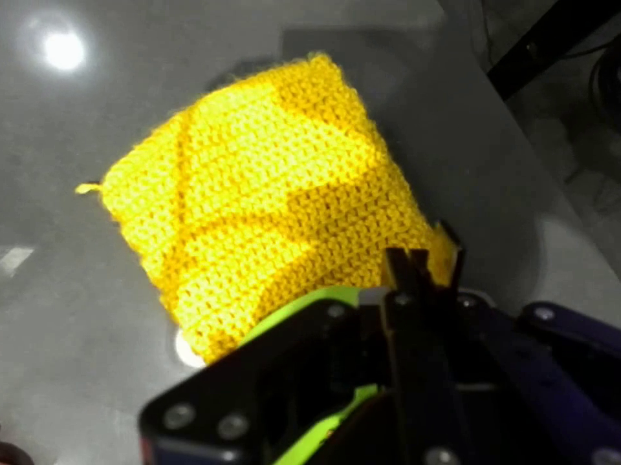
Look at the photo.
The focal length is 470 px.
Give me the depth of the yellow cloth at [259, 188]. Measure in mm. 296 millimetres.
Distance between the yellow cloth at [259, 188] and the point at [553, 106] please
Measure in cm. 120.6 centimetres.
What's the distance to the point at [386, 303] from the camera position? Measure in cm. 12.5 centimetres.
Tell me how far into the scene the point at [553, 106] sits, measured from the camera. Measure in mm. 1244 millimetres.
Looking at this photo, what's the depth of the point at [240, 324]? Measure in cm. 28.3 centimetres.
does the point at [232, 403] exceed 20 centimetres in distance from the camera No.
